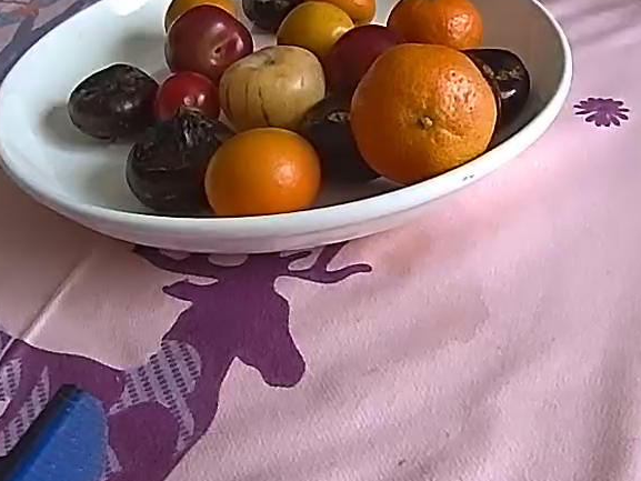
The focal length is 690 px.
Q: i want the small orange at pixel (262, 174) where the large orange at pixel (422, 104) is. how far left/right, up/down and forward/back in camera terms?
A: Right 0.050 m, then up 0.021 m, then back 0.004 m.
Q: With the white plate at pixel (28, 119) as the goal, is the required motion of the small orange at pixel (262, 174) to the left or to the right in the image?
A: Left.
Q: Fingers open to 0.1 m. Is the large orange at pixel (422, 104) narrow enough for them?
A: Yes.
